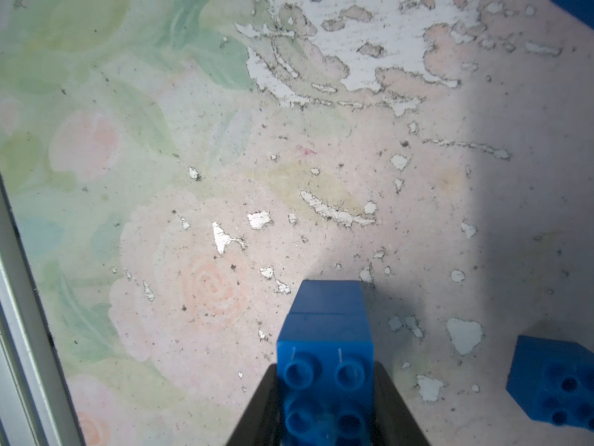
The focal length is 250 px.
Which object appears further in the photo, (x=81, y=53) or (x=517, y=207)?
(x=81, y=53)

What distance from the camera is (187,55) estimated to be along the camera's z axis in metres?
0.132

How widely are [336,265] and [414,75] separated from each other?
0.094m

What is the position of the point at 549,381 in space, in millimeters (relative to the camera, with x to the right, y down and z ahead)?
(115, 68, 102)

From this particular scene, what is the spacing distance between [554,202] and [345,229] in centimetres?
10.2

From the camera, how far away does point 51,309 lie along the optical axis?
16.4cm

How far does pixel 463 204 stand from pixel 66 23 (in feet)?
0.711

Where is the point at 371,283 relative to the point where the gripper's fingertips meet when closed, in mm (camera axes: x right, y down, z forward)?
(31, -23, 37)

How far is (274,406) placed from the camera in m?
0.077

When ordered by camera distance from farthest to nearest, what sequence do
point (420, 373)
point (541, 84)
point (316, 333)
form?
point (420, 373) > point (541, 84) > point (316, 333)

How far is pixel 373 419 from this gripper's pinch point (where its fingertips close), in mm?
23

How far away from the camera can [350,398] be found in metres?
0.078

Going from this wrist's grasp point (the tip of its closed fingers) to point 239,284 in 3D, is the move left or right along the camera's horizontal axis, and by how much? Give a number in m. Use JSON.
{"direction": "left", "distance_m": 0.041}

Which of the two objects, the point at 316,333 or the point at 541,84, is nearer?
the point at 316,333

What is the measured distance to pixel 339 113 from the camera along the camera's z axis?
0.403 feet

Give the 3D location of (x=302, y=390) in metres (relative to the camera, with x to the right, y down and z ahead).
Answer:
(0.002, 0.050, 0.080)

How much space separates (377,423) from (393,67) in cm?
13.5

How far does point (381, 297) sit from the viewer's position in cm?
13.0

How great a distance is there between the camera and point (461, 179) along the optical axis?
0.117m

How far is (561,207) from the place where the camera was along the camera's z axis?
11.0 cm

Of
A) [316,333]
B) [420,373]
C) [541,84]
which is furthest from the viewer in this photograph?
[420,373]

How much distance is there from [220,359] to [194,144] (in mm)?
114

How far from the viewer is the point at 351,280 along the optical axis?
131 millimetres

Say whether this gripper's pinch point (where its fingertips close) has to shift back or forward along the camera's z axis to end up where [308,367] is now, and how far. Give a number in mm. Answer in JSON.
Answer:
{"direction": "back", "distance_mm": 17}

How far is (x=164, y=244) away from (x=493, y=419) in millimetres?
205

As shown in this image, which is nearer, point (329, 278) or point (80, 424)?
point (329, 278)

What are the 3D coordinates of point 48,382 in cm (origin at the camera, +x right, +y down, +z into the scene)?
(-15.6, 9.4, 17.1)
